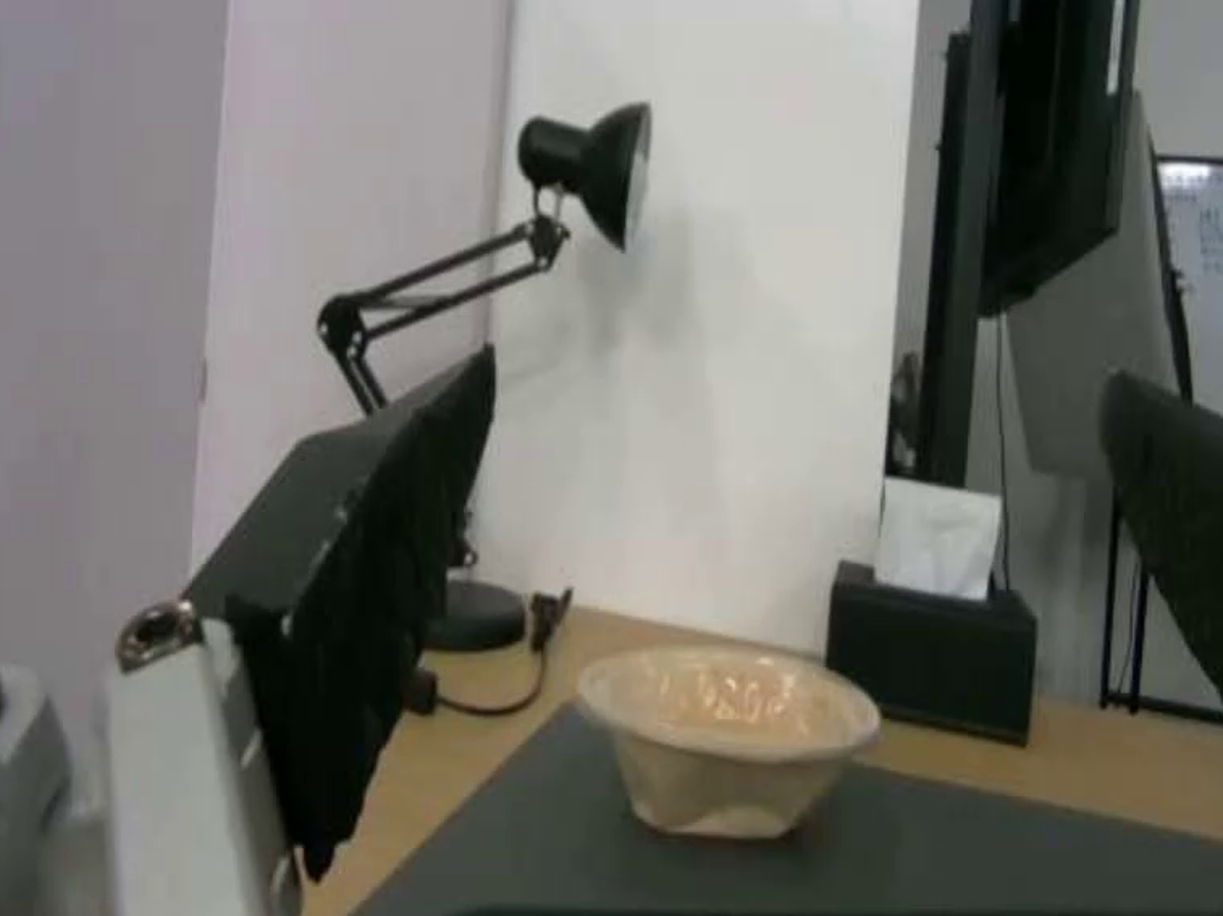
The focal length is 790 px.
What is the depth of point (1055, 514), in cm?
292.1
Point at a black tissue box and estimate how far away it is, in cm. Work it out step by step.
Location: (937, 659)
Edges: (828, 633), (1033, 671)
Span in the image = √((1033 - 828)² + (671 - 633)²) = 208 px
Actual span ≈ 19.5 cm
Distance = focal length · actual span / span in the image = 790 · 19.5 / 208 = 74.1 cm
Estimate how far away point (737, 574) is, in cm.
97.0
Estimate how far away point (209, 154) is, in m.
1.054
